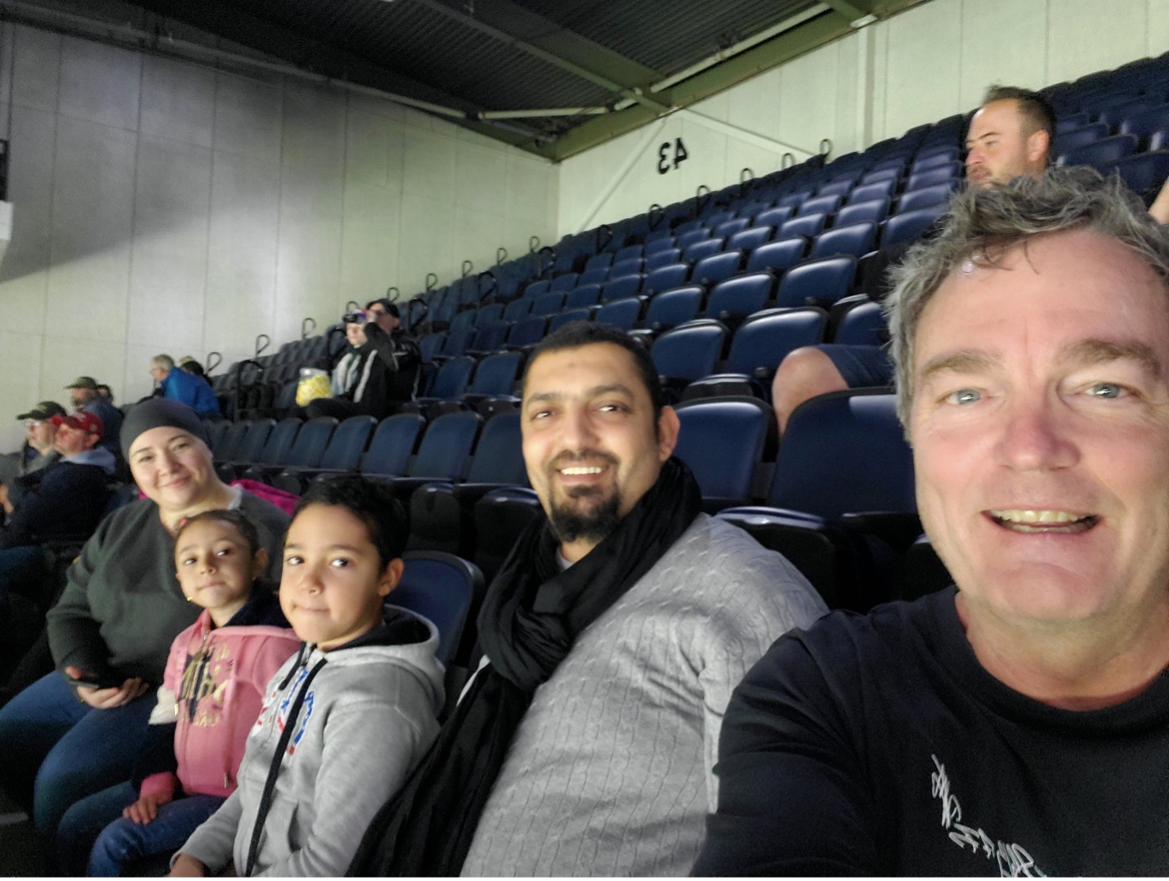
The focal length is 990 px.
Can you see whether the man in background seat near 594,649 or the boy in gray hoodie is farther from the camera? The boy in gray hoodie
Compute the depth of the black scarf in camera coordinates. 111.5 cm
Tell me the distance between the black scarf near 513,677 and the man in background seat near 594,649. 11.4 cm
